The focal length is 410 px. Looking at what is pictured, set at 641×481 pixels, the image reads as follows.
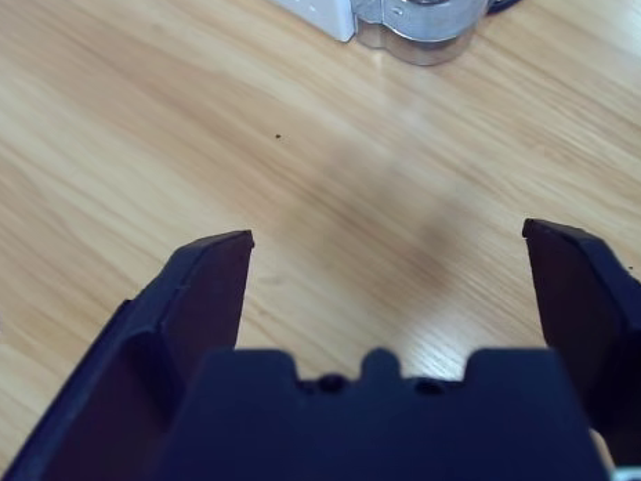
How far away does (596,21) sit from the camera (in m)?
0.244

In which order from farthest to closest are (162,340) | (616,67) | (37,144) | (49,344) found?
(37,144) → (49,344) → (616,67) → (162,340)

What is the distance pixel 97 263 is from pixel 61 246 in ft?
0.088

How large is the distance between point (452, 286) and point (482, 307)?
2.2 centimetres

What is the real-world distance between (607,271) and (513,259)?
0.542ft

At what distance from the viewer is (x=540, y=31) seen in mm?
250

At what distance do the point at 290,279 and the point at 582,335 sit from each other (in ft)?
0.621

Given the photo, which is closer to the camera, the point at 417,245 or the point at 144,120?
the point at 417,245

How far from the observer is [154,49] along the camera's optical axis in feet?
0.963

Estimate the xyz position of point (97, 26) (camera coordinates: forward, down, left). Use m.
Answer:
(0.303, -0.144, 0.149)

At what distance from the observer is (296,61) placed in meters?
0.275

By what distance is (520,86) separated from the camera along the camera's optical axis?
0.813 feet

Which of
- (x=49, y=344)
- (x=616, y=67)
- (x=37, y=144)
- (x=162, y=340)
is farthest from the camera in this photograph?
(x=37, y=144)

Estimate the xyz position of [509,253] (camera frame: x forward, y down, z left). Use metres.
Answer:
(0.235, 0.008, -0.113)

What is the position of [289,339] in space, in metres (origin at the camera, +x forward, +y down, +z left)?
(0.251, 0.060, 0.018)

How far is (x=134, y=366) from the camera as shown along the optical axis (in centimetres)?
7.8

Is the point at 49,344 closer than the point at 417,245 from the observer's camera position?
No

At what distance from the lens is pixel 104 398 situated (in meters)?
0.070

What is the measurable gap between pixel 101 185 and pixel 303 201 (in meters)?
0.131

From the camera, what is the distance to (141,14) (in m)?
0.299

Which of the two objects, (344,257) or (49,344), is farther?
(49,344)

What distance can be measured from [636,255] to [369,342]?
0.552 ft

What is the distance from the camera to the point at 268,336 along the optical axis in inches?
9.96
